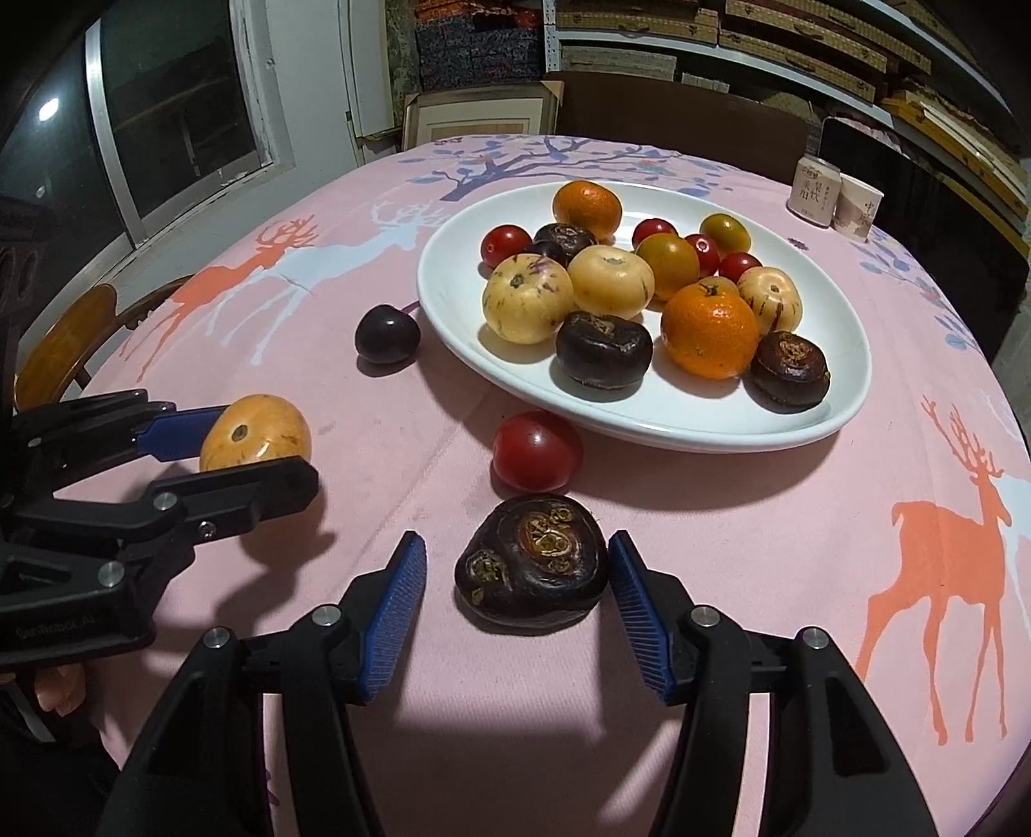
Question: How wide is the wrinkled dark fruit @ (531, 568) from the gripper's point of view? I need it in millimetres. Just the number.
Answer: 44

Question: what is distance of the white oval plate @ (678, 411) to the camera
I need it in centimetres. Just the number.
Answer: 15.9

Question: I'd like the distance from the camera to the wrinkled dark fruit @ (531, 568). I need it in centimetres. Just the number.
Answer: 10.6

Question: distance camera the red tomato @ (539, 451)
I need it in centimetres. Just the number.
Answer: 13.1

